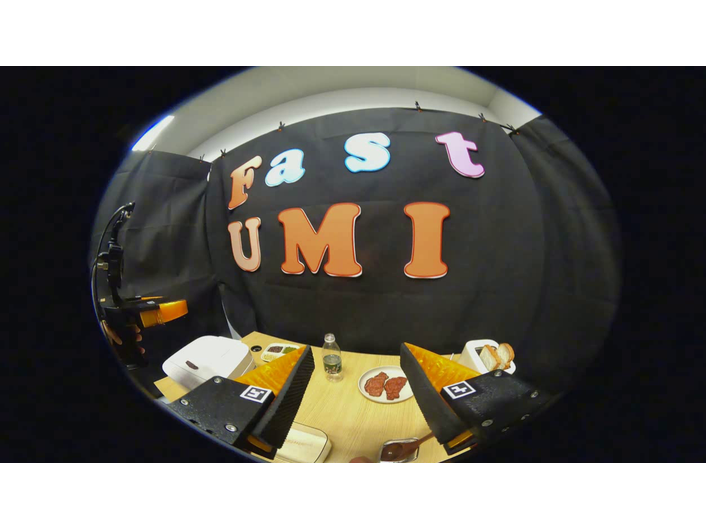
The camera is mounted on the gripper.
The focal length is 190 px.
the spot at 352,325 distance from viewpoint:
29.3 inches
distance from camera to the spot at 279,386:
2.9 inches
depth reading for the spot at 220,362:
13.0 inches
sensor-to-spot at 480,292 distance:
23.2 inches
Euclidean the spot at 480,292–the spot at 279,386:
29.9 inches
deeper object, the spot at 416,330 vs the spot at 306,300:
the spot at 306,300
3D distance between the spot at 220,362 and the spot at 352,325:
22.0 inches
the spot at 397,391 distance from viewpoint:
16.5 inches
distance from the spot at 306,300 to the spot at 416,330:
19.8 inches
